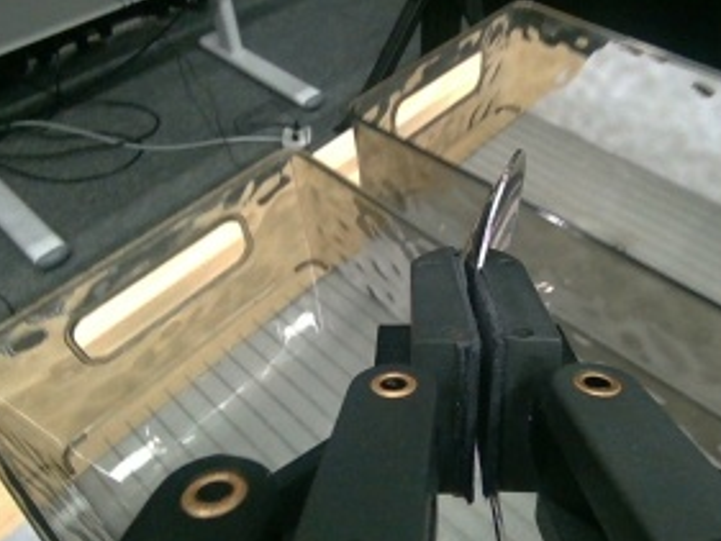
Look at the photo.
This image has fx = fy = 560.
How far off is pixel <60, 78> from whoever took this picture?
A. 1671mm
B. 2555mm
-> A. 1671mm
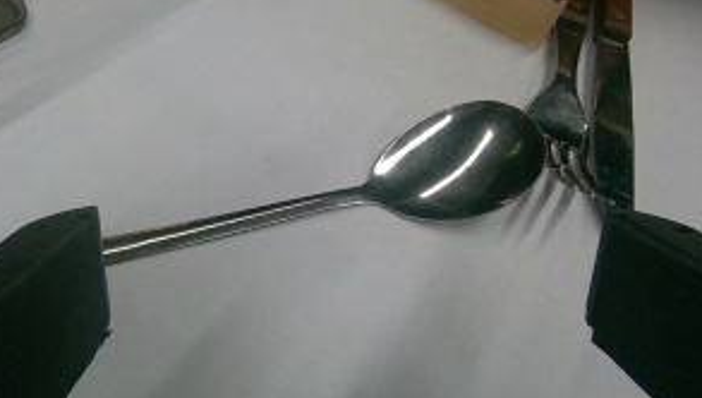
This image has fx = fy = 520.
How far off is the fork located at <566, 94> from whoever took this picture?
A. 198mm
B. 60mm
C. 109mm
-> A. 198mm
